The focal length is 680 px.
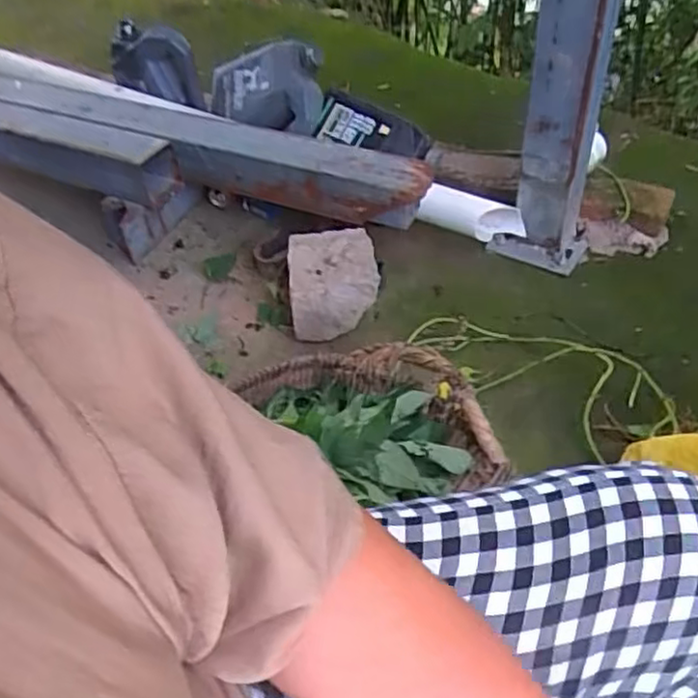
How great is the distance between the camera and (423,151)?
162.3 cm

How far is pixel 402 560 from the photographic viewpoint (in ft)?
1.138

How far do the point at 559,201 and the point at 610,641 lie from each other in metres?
1.176

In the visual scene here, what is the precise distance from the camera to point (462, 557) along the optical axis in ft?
1.273

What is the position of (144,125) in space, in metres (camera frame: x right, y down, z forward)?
(-0.529, -0.579, 1.759)

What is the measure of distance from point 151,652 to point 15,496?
0.088m

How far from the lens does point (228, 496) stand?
0.258 meters

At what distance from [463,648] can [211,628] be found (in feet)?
0.430

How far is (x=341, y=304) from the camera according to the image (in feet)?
4.190

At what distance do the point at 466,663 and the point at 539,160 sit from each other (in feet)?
4.085

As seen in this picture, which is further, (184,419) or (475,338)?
(475,338)

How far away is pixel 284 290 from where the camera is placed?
4.647 ft

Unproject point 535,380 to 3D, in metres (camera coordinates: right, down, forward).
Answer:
(0.322, 0.055, 1.173)

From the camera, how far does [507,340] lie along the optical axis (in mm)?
1270

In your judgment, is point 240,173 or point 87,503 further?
point 240,173

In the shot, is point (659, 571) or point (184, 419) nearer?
point (184, 419)

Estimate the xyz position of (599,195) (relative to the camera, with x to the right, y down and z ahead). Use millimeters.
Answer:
(561, -344, 1525)

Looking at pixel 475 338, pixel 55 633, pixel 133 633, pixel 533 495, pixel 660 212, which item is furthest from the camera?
pixel 660 212

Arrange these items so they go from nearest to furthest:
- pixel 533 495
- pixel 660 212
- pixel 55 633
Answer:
pixel 55 633
pixel 533 495
pixel 660 212

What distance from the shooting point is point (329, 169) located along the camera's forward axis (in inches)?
56.30

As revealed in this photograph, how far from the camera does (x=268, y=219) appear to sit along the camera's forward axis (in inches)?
66.84

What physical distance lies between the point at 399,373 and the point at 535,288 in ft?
1.695

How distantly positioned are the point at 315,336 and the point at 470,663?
1.010 metres
